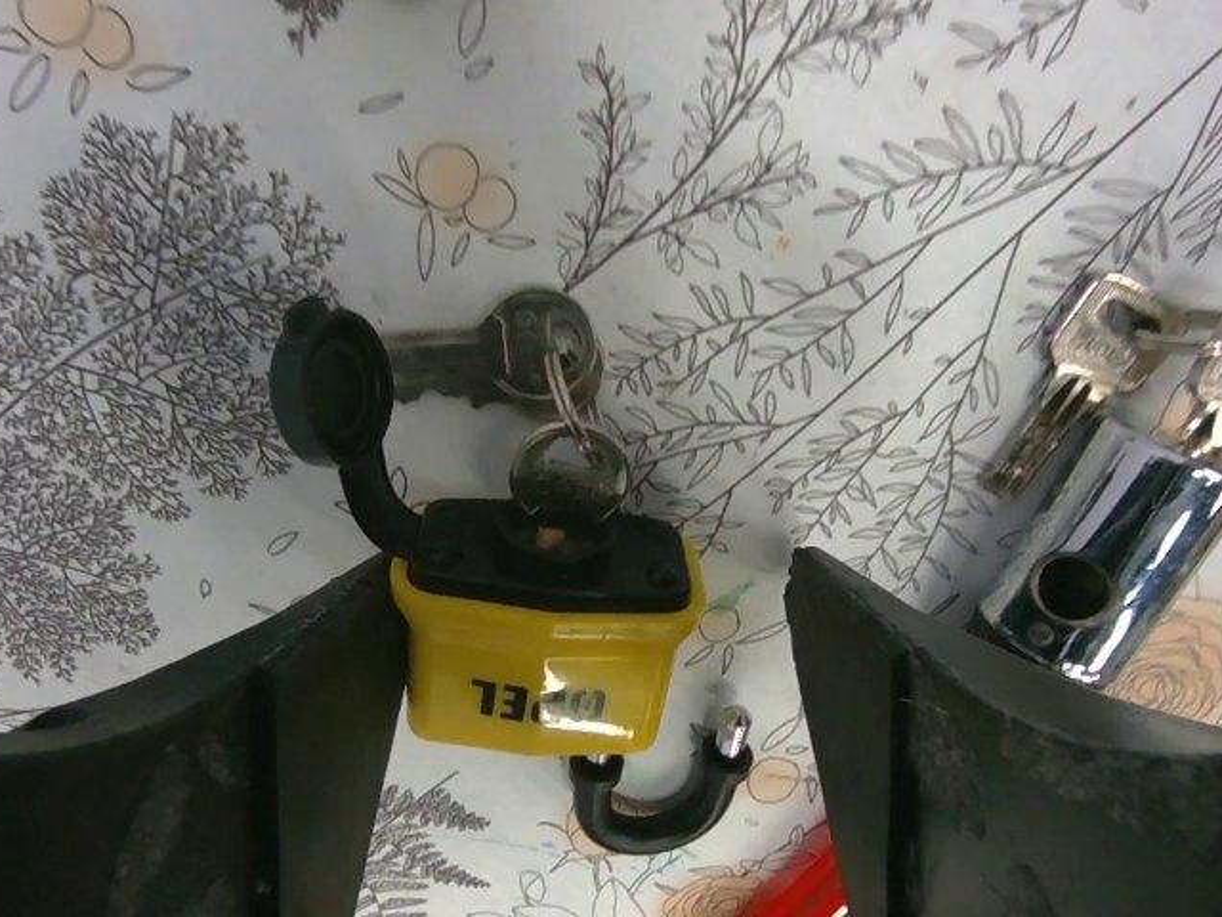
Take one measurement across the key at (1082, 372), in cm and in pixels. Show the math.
True size ≈ 4.1 cm
Edges: (997, 494), (1143, 286)
Size in the image = sqrt((1143 - 997)^2 + (494 - 286)^2) = 254 px
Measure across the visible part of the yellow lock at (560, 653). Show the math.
True size ≈ 4.2 cm
Edges: (410, 661), (677, 647)
Size in the image = sqrt((677 - 410)^2 + (661 - 647)^2) = 267 px
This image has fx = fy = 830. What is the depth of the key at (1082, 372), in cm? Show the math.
Depth = focal length * true size / size in the image = 830 * 4.1 / 254 = 13.4 cm
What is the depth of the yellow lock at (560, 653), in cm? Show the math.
Depth = focal length * true size / size in the image = 830 * 4.2 / 267 = 13.1 cm
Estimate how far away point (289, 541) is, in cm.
15.4
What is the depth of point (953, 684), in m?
0.09
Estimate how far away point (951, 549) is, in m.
0.15
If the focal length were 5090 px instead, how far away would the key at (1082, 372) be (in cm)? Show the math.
Depth = focal length * true size / size in the image = 5090 * 4.1 / 254 = 82.2 cm
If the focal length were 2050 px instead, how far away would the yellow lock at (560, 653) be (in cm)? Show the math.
Depth = focal length * true size / size in the image = 2050 * 4.2 / 267 = 32.2 cm
